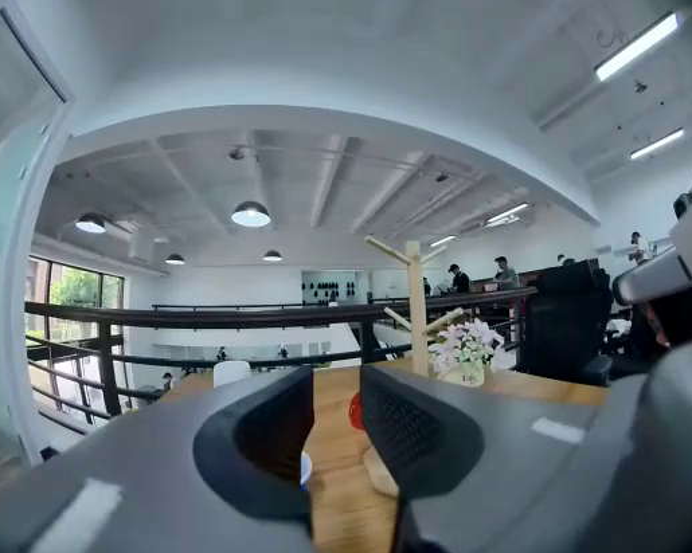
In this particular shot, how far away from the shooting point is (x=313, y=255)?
260.25 inches

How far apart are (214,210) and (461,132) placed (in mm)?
5409

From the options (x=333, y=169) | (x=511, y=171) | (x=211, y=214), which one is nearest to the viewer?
(x=511, y=171)

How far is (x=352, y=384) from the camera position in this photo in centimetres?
56.7

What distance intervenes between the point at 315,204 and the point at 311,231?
1480 mm

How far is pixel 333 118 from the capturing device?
1.07 metres

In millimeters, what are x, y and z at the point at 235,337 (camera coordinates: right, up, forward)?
(-3440, -1956, 5724)

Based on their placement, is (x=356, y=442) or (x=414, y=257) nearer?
(x=414, y=257)

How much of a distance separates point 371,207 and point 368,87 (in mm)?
4388

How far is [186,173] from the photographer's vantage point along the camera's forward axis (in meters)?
2.94

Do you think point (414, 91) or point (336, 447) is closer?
point (336, 447)

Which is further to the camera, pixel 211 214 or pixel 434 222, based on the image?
pixel 434 222

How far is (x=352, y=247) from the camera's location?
7.04 metres

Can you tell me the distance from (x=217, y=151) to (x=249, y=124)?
98.02 inches

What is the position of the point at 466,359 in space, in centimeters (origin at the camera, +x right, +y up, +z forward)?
(31.3, -21.5, 46.6)

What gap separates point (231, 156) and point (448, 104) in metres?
2.41

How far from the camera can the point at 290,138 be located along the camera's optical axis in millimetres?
2856

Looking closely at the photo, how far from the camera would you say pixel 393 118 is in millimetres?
1111

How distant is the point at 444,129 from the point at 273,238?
586.4 cm

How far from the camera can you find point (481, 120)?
1.45 meters

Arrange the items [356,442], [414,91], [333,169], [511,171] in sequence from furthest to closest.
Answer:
[333,169] → [511,171] → [414,91] → [356,442]

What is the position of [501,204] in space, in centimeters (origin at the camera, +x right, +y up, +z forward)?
(448.2, 201.0, 483.9)

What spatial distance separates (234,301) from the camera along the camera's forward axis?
19.130 feet
